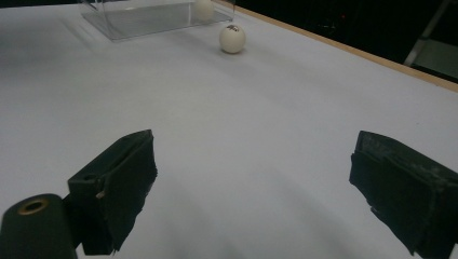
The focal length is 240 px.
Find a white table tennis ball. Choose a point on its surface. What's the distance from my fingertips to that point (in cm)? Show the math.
Where the fingertips would meet: pixel (247, 143), depth ≈ 11.2 cm
White table tennis ball: pixel (232, 38), depth ≈ 33.4 cm
Ahead = object depth - fingertip depth = 33.4 - 11.2 = 22.2 cm
Right of the fingertips ≈ -0.3 cm
Down from the fingertips ≈ -13.6 cm
Distance = √(ahead² + right² + down²) = √(22.2² + (-0.3)² + (-13.6)²) = 26.0 cm
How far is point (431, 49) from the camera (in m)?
1.09
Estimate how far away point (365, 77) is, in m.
0.33
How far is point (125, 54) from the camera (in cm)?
33.0
